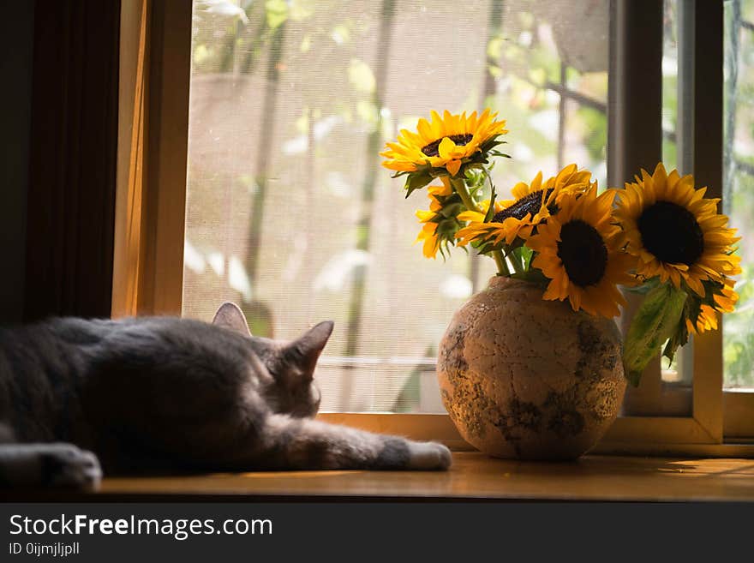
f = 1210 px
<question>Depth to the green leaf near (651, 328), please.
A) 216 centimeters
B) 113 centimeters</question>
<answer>B</answer>
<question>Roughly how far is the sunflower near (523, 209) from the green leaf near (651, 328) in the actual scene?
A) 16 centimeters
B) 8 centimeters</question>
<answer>A</answer>
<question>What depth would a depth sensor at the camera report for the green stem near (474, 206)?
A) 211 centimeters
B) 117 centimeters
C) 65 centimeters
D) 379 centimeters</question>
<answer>B</answer>
